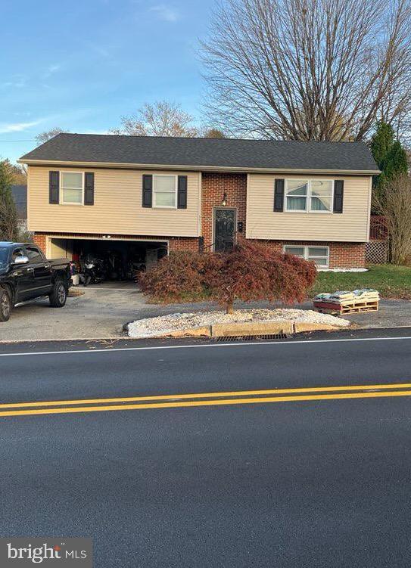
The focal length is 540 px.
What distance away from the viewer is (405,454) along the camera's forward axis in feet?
15.2

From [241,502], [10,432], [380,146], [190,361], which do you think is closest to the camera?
[241,502]

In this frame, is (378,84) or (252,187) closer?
(252,187)

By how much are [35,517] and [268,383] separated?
12.7ft

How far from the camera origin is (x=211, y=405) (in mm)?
6059

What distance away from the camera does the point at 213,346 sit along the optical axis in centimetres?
982

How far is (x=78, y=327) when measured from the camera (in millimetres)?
11961

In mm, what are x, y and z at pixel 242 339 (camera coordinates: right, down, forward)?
(712, 1076, 10461)

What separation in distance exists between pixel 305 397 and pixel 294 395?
0.44 ft

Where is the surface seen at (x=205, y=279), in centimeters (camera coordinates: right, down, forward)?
(0, -10, 1145)

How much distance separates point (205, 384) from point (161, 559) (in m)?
3.82

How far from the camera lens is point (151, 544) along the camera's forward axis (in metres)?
3.33

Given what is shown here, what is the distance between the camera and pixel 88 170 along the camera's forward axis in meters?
22.0

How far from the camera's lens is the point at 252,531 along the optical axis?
3.46 metres

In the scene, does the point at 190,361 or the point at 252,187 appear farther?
the point at 252,187

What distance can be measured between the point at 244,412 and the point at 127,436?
4.35ft

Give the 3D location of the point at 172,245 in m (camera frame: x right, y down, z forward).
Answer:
(-1.34, -1.58, 22.34)

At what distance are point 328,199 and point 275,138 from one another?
1608 cm

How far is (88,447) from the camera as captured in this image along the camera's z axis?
16.0 ft

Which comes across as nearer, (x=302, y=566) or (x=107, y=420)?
(x=302, y=566)

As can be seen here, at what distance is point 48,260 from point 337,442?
1161 cm

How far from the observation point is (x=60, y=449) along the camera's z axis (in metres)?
4.84

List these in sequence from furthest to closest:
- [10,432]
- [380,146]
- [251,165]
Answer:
[380,146]
[251,165]
[10,432]
